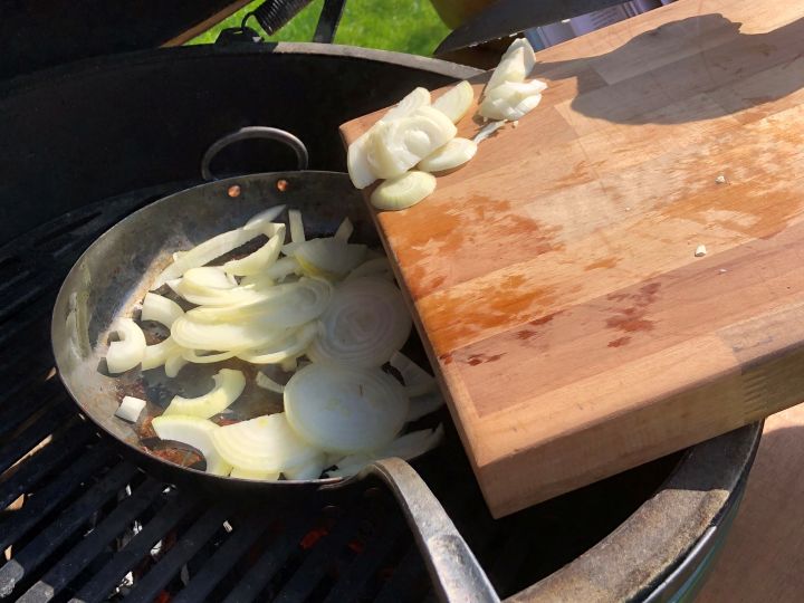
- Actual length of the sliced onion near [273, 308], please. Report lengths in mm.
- 100 millimeters
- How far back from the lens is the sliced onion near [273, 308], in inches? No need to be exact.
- 31 inches
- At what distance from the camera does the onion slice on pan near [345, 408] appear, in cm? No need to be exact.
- 73 centimeters
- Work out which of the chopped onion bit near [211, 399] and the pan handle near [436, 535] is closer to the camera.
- the pan handle
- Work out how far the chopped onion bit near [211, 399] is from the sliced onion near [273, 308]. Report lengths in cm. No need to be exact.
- 8 centimeters
